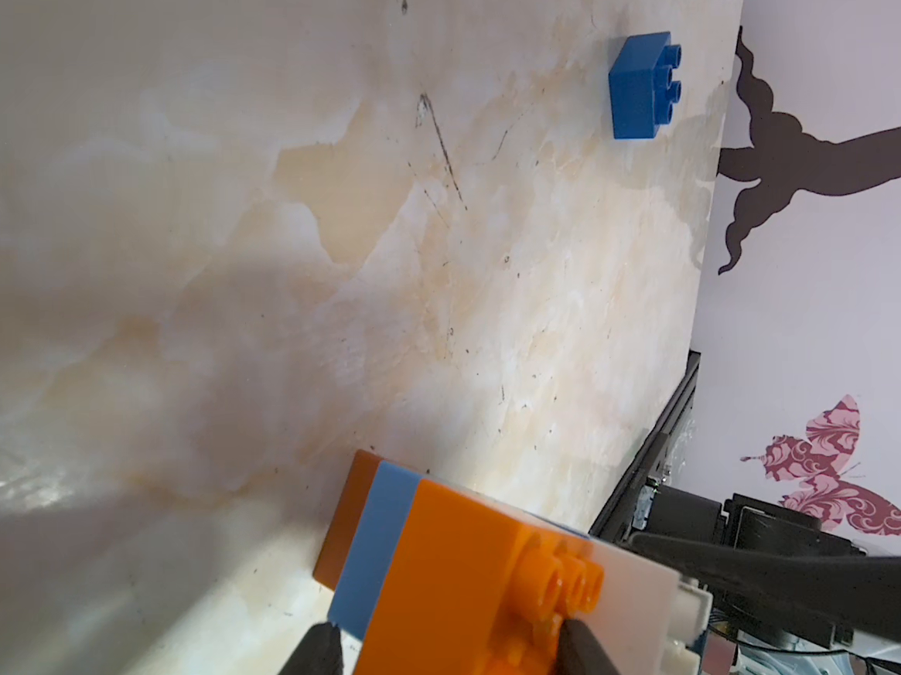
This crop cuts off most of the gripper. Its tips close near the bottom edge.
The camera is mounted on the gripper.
Input: What's the hand-relative offset to the orange brick at pixel (441, 623)? Give it in inches. A rough figure will do.
Output: Shift 0 inches right, 1 inch up and 0 inches back.
Input: Relative to my gripper, is the white brick at pixel (648, 623) on the left or the right?
Output: Going by the photo, right.
